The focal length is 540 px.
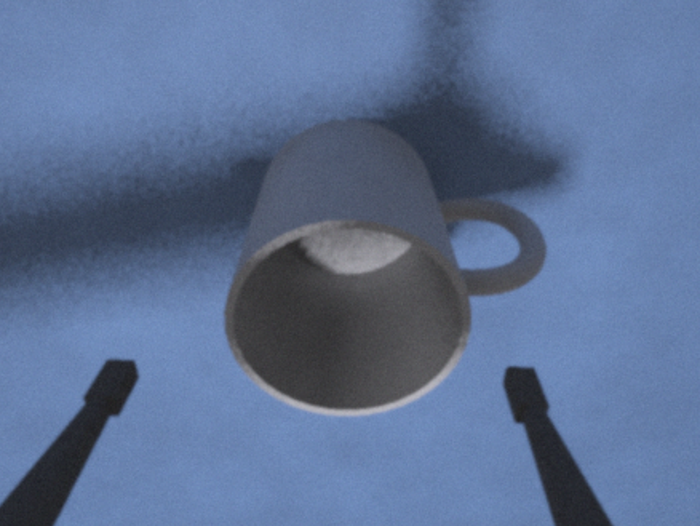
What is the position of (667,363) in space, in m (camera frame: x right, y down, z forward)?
(0.193, 0.061, 0.324)

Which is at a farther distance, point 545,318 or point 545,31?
point 545,318

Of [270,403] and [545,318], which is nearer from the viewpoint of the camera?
[545,318]

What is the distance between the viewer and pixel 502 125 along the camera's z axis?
0.811 ft

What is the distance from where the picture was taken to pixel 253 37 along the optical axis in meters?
0.227

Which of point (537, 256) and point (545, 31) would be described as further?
point (545, 31)

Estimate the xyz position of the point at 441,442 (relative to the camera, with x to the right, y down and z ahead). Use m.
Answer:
(0.062, 0.120, 0.360)

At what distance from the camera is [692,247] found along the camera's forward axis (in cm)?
28.1

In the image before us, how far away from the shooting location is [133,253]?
281 mm

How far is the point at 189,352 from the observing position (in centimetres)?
31.7

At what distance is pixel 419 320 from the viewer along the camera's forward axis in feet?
0.744

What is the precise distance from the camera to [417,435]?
35.6cm

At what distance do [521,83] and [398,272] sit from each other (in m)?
0.102

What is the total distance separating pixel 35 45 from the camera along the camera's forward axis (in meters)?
0.229

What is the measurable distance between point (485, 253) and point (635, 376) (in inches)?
5.43

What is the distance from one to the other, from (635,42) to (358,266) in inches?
6.28

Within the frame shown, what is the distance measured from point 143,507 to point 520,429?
0.898 feet
